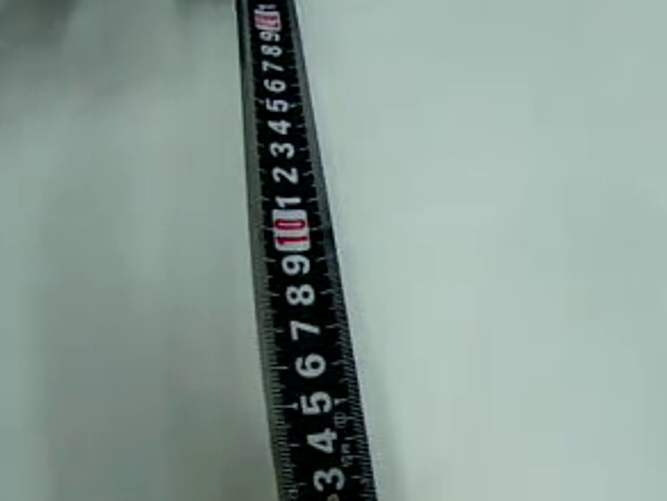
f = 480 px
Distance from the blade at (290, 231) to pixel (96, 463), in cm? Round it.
9 cm
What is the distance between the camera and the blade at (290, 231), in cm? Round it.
13 cm
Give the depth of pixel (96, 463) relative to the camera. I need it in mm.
126 mm
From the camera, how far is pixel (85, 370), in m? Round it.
0.14 m
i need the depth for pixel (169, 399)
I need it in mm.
132 mm
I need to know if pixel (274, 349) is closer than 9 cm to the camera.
no
